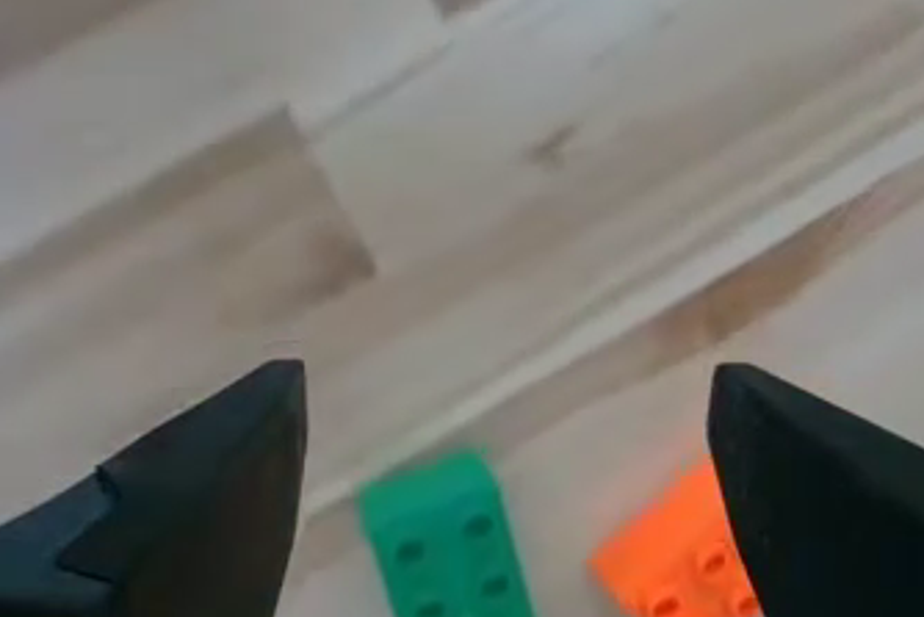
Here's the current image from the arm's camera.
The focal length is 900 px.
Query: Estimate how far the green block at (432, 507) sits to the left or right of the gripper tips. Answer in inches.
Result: left by 0.5 in
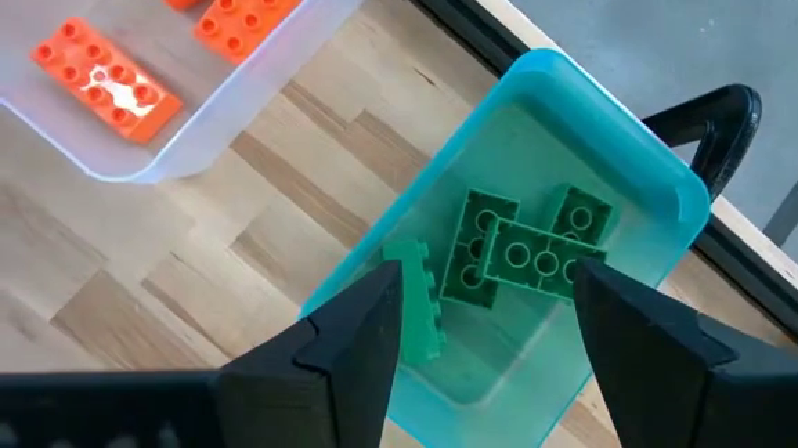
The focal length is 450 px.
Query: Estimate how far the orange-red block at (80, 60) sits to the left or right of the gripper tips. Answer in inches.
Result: left by 8.1 in
